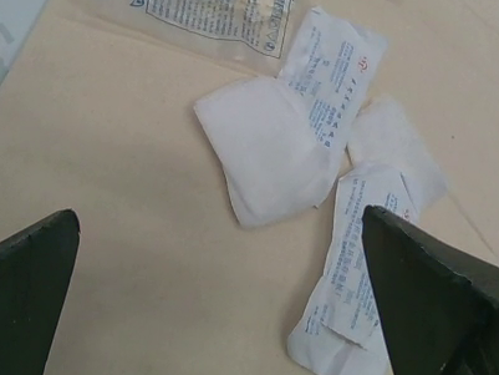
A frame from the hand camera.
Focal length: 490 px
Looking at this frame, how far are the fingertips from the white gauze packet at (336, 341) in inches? 4.7
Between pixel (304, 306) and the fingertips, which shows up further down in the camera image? pixel (304, 306)
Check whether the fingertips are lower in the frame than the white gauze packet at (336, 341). no
